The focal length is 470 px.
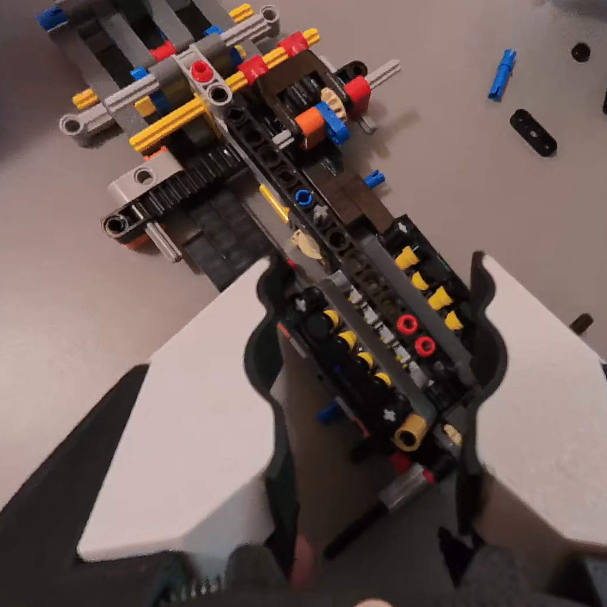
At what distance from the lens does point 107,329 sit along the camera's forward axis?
0.538ft

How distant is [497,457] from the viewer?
0.223ft

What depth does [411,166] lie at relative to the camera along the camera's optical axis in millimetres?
181

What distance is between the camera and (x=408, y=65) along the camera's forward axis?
19.1 centimetres

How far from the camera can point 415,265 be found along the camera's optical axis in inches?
5.76

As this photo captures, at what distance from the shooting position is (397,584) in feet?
0.48

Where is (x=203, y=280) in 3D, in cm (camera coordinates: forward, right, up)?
(16.9, -3.1, 0.8)

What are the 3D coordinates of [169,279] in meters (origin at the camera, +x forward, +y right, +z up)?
(0.168, -0.042, 0.008)

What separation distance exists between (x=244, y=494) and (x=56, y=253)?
130mm

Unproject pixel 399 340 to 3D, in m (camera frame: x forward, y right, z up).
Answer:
(0.135, 0.030, -0.011)

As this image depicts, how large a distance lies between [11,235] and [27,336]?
34 mm

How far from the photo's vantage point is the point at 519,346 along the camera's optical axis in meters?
0.09

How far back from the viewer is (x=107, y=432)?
0.08 m

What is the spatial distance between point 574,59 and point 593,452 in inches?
8.00

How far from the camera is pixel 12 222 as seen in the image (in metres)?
0.17
